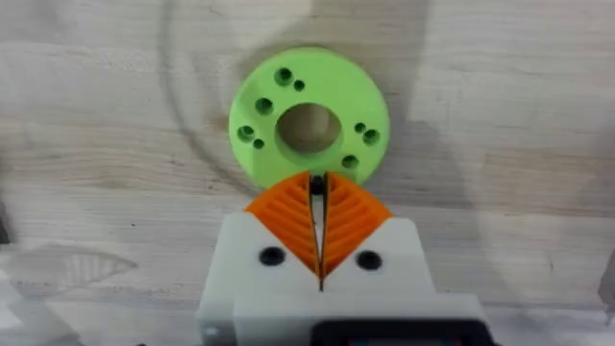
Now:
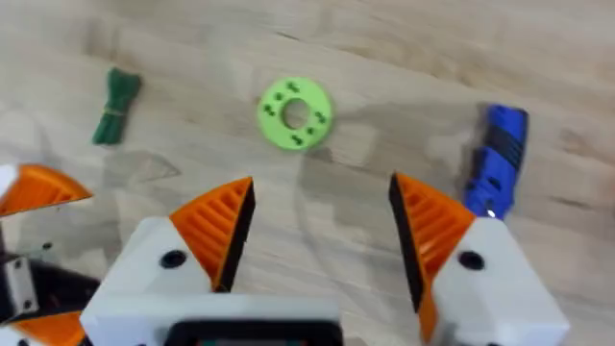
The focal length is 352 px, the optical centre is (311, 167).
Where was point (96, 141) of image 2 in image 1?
out of view
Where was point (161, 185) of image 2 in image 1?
[114, 284]
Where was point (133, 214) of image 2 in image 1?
[92, 323]
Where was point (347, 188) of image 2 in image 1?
[427, 236]
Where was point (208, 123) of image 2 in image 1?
[146, 182]
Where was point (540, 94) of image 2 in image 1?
out of view
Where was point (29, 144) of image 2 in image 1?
out of view
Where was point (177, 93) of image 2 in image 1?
[63, 143]
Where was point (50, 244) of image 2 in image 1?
out of view
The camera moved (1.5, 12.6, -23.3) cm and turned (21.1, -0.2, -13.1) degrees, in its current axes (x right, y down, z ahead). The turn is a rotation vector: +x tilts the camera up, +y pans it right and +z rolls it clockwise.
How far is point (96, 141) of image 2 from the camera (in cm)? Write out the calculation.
Same point in image 1: out of view, so can't triangulate
Estimated depth: about 44.2 cm
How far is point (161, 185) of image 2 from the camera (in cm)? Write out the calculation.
Same point in image 1: (114, 284)
Lens distortion: small
Without the rotation = (114, 284) rotated by (-21.1, 0.2, 13.1) degrees = (36, 391)
Shift in y = 391 - 185 = 206 px
Pixels from centre = 391 - 167 = 224 px
Depth = (focal length * move down - pixels from centre * move ahead) / shift = (352 * 12.6 - 224 * (-23.3)) / 206 = (4435.2 - (-5219.2)) / 206 = 9654.4 / 206 = 46.9 cm
